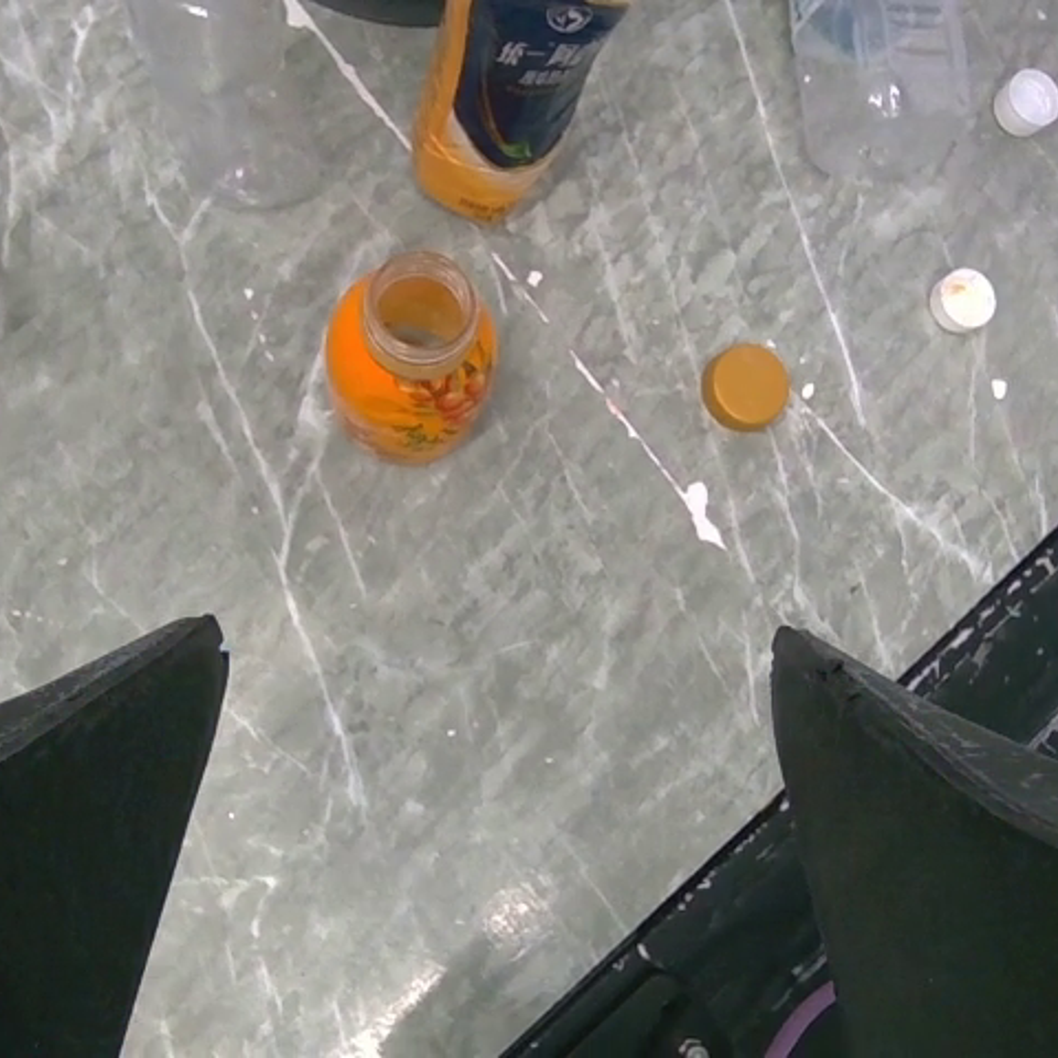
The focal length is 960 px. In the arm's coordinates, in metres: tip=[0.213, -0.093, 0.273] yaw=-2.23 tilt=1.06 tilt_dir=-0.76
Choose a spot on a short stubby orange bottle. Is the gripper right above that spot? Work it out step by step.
Short stubby orange bottle: at (408, 351)
Where the gripper would land: (402, 676)
Error right in the picture ≈ -0.008 m
Error up in the picture ≈ 0.103 m
Picture right, in the arm's axes = (cos(yaw), sin(yaw)) = (cos(-2.23), sin(-2.23)) = (-0.612, -0.790)
Picture up, in the arm's axes = (-sin(yaw), cos(yaw)) = (0.790, -0.612)
Move = error right × picture right + error up × picture up = -0.008 × (-0.612, -0.790) + 0.103 × (0.790, -0.612) = (0.086, -0.057) m
Target = tip + move = (0.213, -0.093) + (0.086, -0.057) = (0.299, -0.150) m
Length of the move = √(0.086² + (-0.057)²) = 0.103 m
Lined up (within 0.02 m)? 0.103 ≥ 0.02, so no
